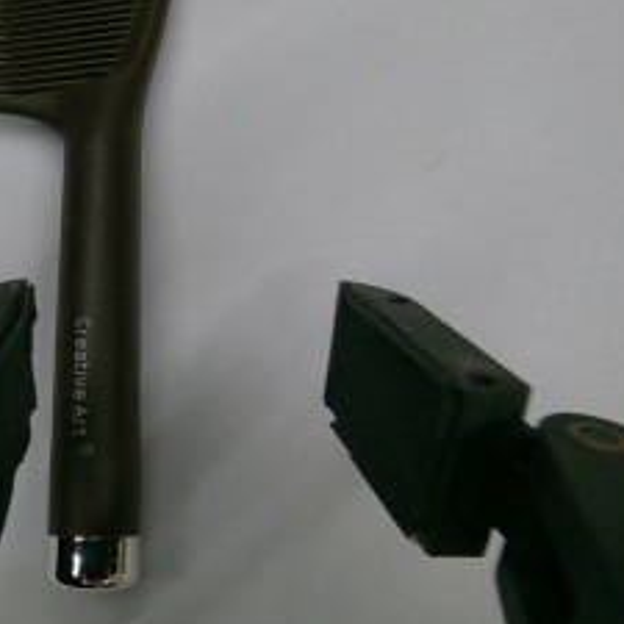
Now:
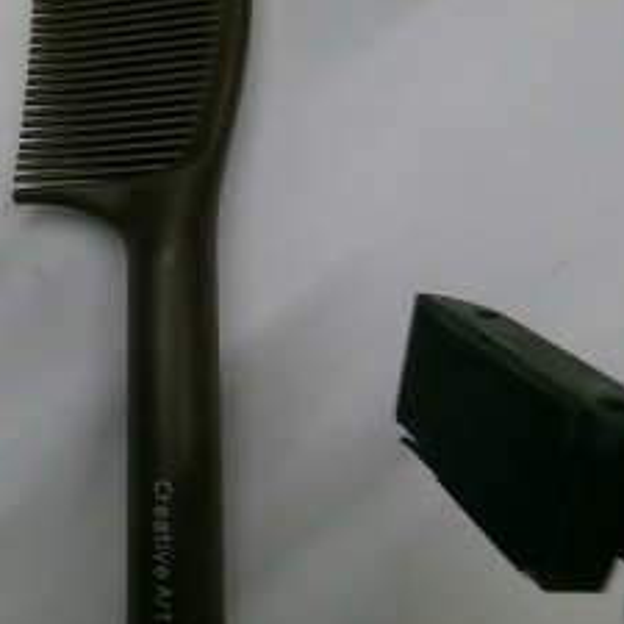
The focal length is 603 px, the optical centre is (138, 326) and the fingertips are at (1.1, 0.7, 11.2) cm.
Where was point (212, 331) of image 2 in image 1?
[136, 211]
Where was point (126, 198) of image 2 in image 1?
[65, 99]
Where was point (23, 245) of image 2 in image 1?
out of view
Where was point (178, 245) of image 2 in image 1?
[107, 134]
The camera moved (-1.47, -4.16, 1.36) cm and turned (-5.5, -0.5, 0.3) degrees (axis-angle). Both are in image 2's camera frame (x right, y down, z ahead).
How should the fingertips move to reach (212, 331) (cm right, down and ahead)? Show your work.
Same point in image 1: (136, 211)
Lens distortion: small
Without the rotation = (136, 211) rotated by (5.5, 0.5, -0.3) degrees = (141, 150)
Parallax in y = 150 - 331 = -181 px
Pixels from centre = 150 - 326 = -176 px
Depth = (focal length × move down - pixels from centre × move ahead) / parallax = (603 × (-4.16) - (-176) × 1.36) / (-181) = (-2508.48 - (-239.36)) / (-181) = -2269.12 / (-181) = 12.5 cm
Right of the camera = (x - centre x) × depth / focal length = (212 - 138) × 12.5 / 603 = 1.5 cm
Down from the camera = (y - centre y) × depth / focal length = (331 - 326) × 12.5 / 603 = 0.1 cm
From the fingertips = (right, down, depth) - fingertips = (1.5, 0.1, 12.5) - (1.1, 0.7, 11.2) = (0.4, -0.6, 1.3) cm
Would the fingertips close on that exact spot? maybe
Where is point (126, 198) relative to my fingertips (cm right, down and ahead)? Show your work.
Same point in image 1: (65, 99)
Lens distortion: small
Without the rotation = (65, 99) rotated by (5.5, 0.5, -0.3) degrees = (66, 31)
Parallax in y = 31 - 198 = -167 px
Pixels from centre = 31 - 326 = -295 px
Depth = (focal length × move down - pixels from centre × move ahead) / parallax = (603 × (-4.16) - (-295) × 1.36) / (-167) = (-2508.48 - (-401.2)) / (-167) = -2107.28 / (-167) = 12.6 cm
Right of the camera = (x - centre x) × depth / focal length = (126 - 138) × 12.6 / 603 = -0.3 cm
Down from the camera = (y - centre y) × depth / focal length = (198 - 326) × 12.6 / 603 = -2.7 cm
From the fingertips = (right, down, depth) - fingertips = (-0.3, -2.7, 12.6) - (1.1, 0.7, 11.2) = (-1.4, -3.4, 1.4) cm
Would the fingertips close on that exact spot? no
